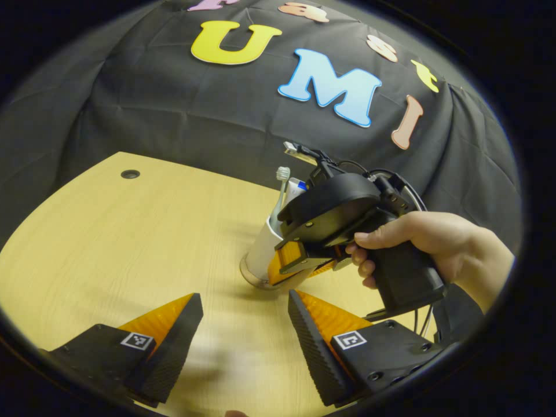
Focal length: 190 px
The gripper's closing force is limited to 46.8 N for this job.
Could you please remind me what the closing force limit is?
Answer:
It is 46.8 N.
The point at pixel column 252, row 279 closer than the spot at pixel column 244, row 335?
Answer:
no
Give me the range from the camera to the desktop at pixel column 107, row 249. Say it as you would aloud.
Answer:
twenty-one centimetres
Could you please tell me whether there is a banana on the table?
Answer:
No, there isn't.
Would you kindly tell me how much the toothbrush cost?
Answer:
I'm sorry, but the photo can't show what the toothbrush cost.
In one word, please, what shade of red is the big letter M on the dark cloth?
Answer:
Blue
